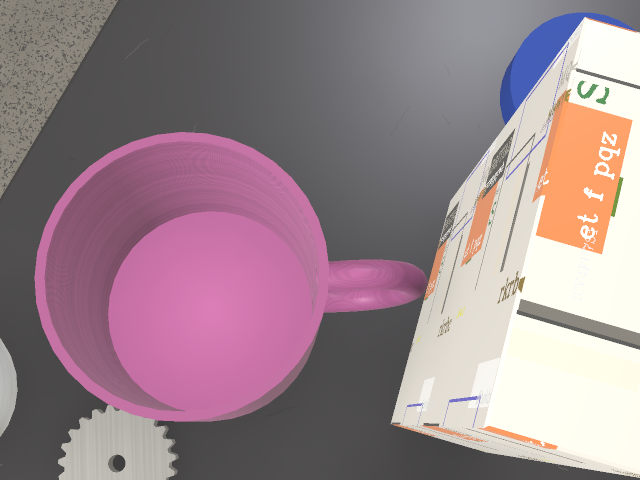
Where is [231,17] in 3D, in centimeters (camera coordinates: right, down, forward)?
(-3.9, -9.9, 39.7)

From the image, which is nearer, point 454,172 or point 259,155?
point 259,155

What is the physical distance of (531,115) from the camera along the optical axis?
242 millimetres

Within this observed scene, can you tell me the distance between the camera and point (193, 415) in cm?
26.4

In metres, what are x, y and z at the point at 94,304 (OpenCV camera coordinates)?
(-0.086, 0.024, 0.340)

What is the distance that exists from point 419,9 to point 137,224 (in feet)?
0.52

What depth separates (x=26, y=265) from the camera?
1.222 feet

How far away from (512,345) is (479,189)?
0.12 meters

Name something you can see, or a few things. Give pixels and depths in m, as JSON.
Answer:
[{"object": "mug", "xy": [195, 279], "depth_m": 0.369}]

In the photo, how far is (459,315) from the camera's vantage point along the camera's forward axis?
0.27 metres

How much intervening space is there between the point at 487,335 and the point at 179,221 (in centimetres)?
19.1

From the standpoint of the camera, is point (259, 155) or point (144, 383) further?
point (144, 383)

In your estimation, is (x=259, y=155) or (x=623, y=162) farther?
(x=259, y=155)

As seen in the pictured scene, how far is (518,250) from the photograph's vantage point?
0.676ft

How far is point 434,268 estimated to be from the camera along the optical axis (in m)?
0.37

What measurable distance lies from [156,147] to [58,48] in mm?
837

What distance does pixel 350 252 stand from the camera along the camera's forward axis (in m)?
0.38

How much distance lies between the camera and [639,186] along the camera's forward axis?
0.654ft
